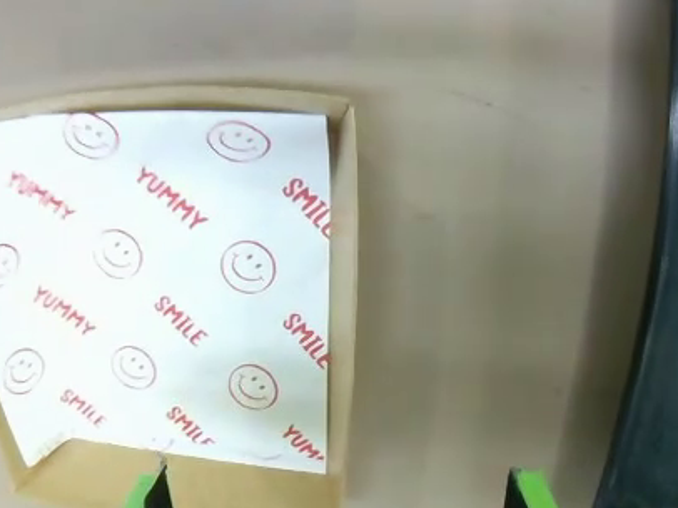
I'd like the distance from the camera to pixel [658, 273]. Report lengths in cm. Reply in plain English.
Looks like 16.5cm.
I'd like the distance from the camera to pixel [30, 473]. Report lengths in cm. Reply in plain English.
Looks like 20.6cm.
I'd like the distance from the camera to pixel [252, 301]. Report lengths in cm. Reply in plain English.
Looks like 19.7cm.
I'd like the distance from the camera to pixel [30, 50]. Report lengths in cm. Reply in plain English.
Looks like 18.2cm.
